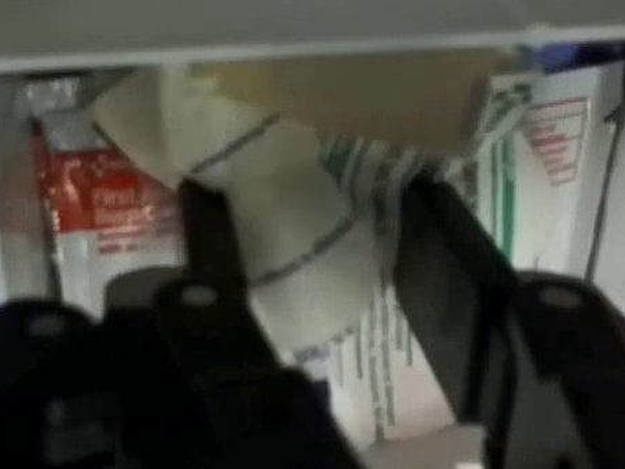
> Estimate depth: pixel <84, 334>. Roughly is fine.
~5 inches
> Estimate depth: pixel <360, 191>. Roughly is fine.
~6 inches
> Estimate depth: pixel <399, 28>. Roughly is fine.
~5 inches
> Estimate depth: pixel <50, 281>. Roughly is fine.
~7 inches
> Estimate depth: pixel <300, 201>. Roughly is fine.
~6 inches
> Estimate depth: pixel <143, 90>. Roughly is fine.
~6 inches
